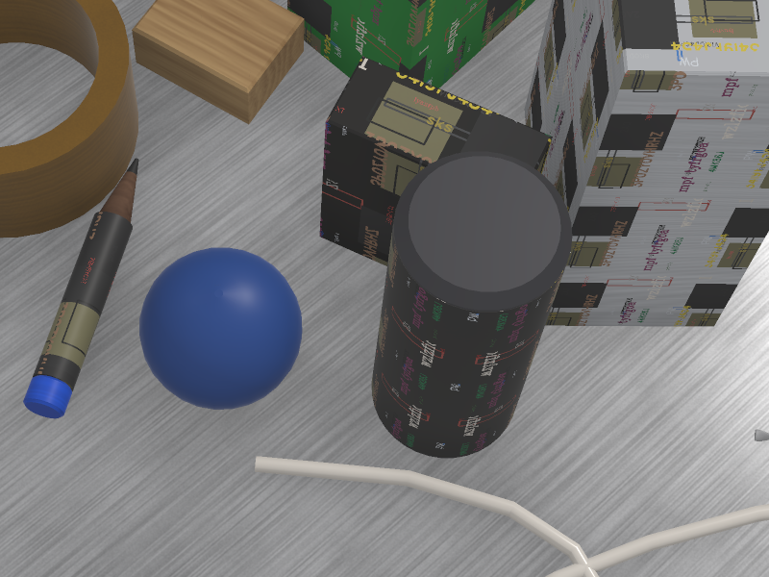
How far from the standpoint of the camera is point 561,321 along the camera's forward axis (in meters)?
0.63

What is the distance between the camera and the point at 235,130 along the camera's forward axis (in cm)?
65.9

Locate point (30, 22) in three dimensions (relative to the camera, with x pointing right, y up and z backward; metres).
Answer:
(-0.138, 0.103, -0.656)

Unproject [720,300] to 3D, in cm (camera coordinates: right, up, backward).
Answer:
(12.2, -0.4, -61.2)

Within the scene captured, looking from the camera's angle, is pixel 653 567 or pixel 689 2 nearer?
pixel 689 2

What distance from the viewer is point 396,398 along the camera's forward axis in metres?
0.57

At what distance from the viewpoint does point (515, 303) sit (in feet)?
1.60

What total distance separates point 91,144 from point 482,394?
17.1 centimetres

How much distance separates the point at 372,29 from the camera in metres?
0.63

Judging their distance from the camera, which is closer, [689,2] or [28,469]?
[689,2]

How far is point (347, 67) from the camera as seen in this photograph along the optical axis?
666mm

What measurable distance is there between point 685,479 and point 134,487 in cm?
19.7

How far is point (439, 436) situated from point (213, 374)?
0.265 feet

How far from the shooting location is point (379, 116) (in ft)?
1.85

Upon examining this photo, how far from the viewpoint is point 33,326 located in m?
0.62

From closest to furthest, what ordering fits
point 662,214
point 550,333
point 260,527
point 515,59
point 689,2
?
point 689,2
point 662,214
point 260,527
point 550,333
point 515,59

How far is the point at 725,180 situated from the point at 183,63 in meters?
0.22
